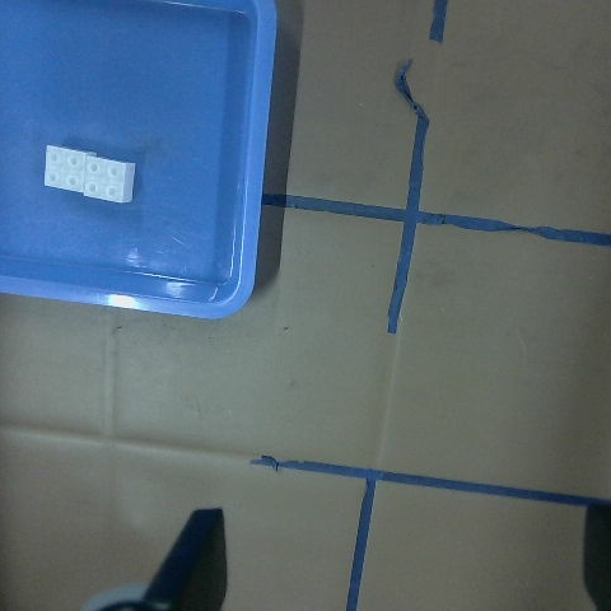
Prompt: Estimate how far from the lens the blue tray is.
Response: Approximately 47.3 cm

Prompt: In the real world, how wide is the block at (107, 177)?
Response: Approximately 3.8 cm

